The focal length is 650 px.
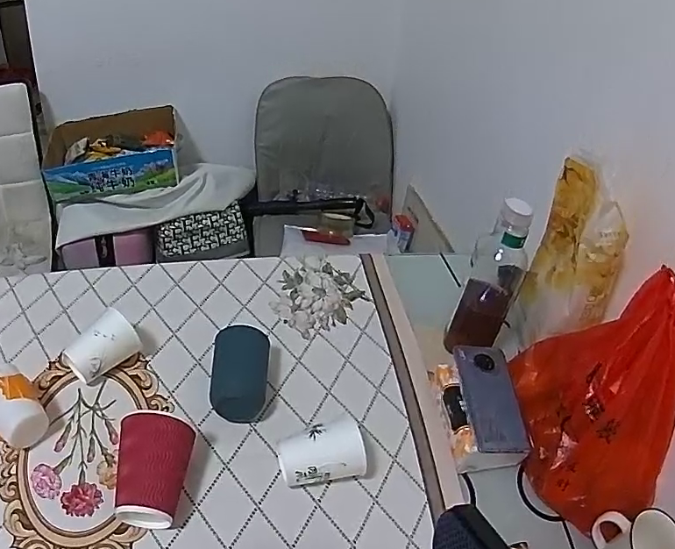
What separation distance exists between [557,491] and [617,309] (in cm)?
30.2

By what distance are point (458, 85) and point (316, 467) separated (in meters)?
1.03

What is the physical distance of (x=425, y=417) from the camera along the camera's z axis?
2.825ft

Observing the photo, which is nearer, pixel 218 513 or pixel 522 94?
pixel 218 513

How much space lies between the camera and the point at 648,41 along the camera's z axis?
0.78m

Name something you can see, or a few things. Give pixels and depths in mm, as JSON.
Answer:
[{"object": "white printed cup", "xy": [323, 451], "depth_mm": 724}, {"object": "orange plastic bag", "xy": [607, 407], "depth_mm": 786}, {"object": "dark teal cup", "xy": [241, 372], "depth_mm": 795}, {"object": "phone", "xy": [493, 398], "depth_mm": 877}, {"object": "red ribbed cup", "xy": [153, 470], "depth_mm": 656}, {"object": "orange-and-white cup", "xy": [11, 411], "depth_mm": 681}]

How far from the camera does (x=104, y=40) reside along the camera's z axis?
5.095ft

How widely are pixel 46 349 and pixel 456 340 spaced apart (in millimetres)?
631

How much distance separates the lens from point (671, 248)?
31.30 inches

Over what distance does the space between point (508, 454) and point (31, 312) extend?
74.8cm

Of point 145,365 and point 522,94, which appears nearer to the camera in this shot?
point 145,365

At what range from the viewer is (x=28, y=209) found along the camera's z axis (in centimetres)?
154.2

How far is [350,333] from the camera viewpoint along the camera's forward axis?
952 mm

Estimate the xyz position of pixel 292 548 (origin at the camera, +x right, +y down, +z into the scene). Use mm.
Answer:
(-44, 319, 681)

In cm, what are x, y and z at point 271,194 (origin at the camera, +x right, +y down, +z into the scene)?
(-19.2, -24.0, 184.8)

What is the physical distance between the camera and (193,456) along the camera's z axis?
0.75 meters

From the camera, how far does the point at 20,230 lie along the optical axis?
156.5cm

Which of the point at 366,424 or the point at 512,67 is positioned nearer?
the point at 366,424
